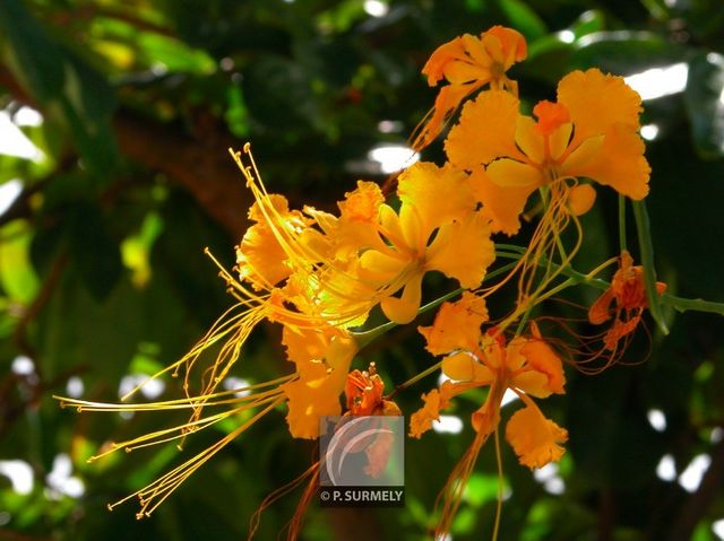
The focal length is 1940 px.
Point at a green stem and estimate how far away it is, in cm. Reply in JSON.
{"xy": [648, 263], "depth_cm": 44.3}
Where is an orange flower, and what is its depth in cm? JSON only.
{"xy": [552, 146], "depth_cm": 46.2}
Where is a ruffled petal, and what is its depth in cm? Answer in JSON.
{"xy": [318, 387], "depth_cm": 46.3}
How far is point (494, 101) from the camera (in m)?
0.46
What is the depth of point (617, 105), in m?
0.45
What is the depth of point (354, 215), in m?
0.46
